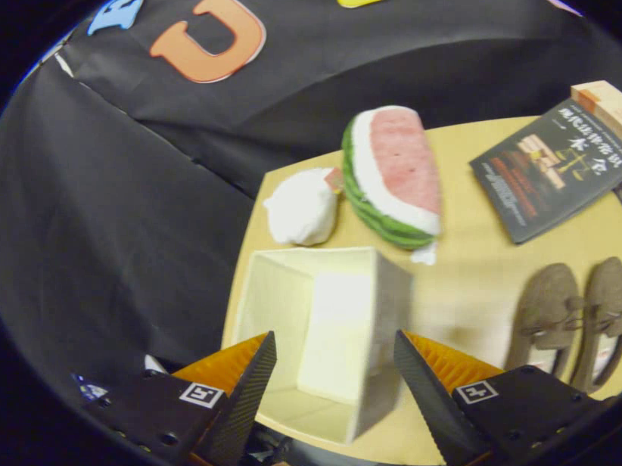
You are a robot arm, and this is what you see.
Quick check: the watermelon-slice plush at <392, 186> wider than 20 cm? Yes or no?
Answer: No
